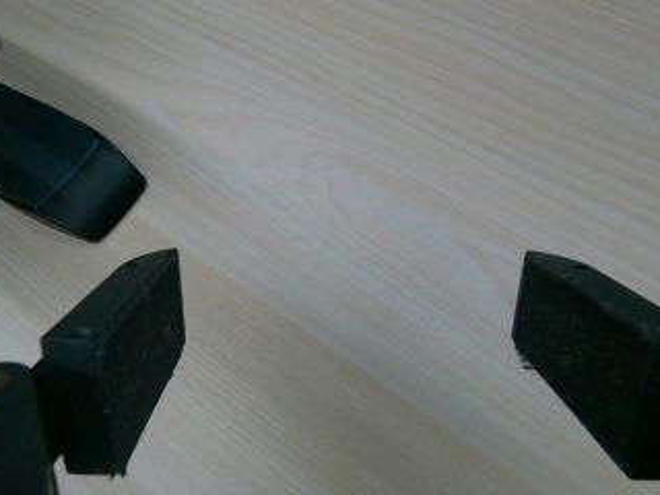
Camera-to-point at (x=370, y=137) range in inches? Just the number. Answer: 8.6
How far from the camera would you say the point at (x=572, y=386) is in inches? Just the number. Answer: 3.4
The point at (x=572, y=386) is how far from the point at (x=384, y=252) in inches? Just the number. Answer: 4.5
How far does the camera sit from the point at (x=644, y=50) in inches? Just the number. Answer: 9.3
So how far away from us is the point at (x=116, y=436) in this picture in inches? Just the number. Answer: 2.6
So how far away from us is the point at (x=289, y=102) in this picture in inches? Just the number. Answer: 8.9
